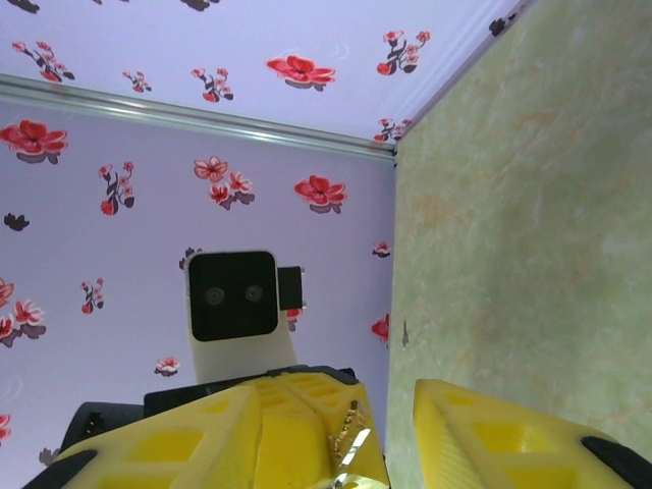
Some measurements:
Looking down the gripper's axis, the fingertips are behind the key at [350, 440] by 6 mm.
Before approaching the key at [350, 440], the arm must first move 4 mm to the right and 21 mm down.
